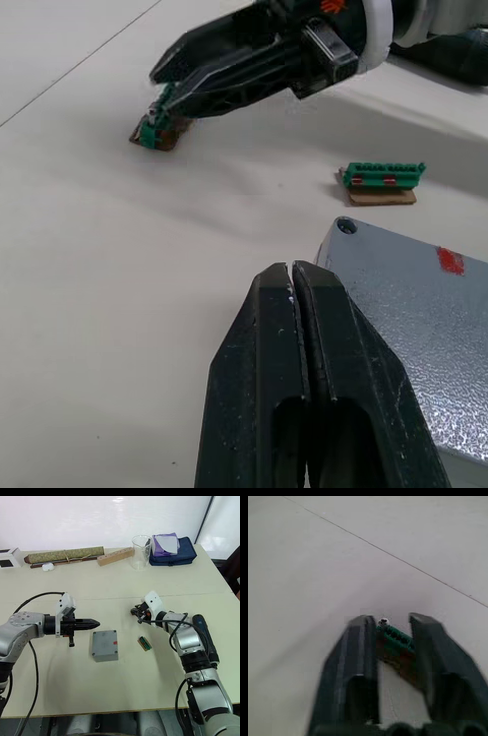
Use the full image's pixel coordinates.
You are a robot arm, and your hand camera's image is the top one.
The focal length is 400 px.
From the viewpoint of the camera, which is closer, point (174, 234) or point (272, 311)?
point (272, 311)

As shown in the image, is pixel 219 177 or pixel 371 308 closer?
pixel 371 308

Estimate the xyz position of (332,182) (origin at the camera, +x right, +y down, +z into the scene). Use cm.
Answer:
(5.5, -3.8, 24.7)

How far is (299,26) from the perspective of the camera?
18.5 cm

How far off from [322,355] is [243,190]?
17.6 cm

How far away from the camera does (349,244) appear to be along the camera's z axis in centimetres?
14.5

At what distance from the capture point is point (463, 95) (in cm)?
34.7

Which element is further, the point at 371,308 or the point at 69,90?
the point at 69,90

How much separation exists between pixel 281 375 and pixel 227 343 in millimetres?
12

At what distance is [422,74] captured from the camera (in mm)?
357

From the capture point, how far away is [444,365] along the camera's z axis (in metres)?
0.12

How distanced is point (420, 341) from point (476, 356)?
0.061 feet

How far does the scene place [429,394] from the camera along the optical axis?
113 millimetres

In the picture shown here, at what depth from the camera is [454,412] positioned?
0.11 metres

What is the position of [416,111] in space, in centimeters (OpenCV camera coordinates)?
(13.9, -10.7, 31.7)

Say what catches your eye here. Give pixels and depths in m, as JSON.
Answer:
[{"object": "box", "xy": [446, 337], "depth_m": 0.126}, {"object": "lid", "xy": [434, 305], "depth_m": 0.133}]

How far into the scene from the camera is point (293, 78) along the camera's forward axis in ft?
0.64

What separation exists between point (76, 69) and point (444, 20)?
0.801ft
